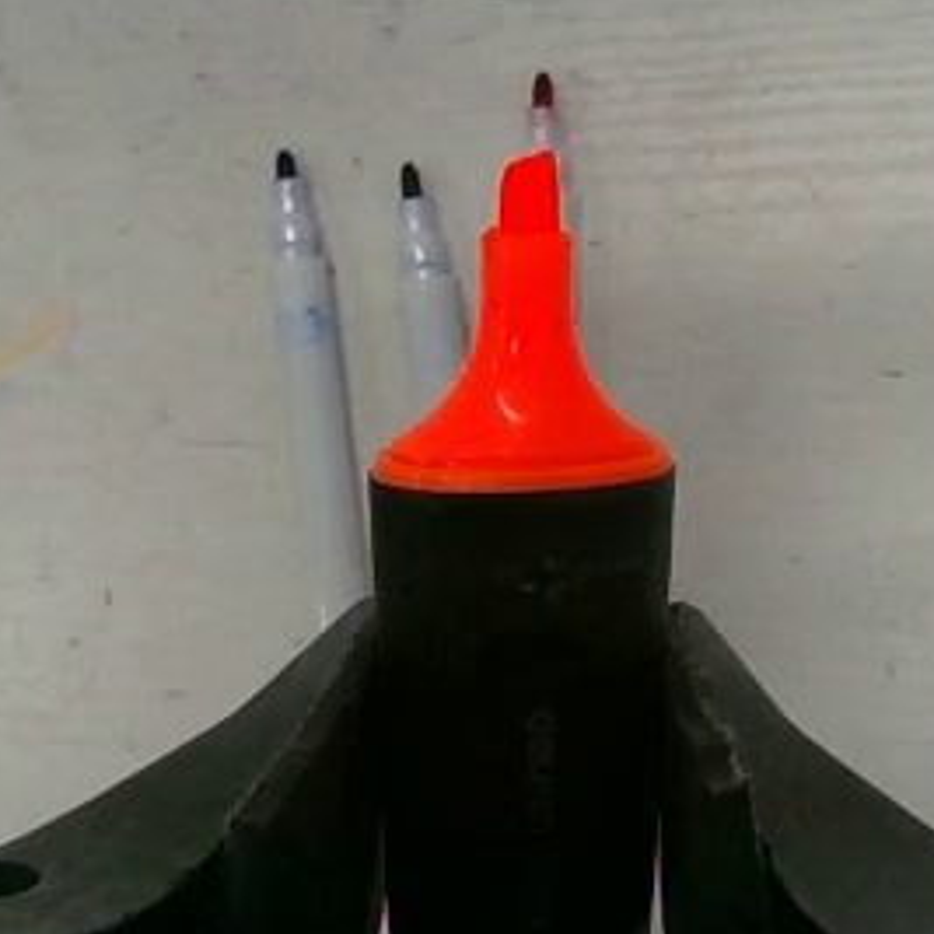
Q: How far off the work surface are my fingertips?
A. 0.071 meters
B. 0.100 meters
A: A
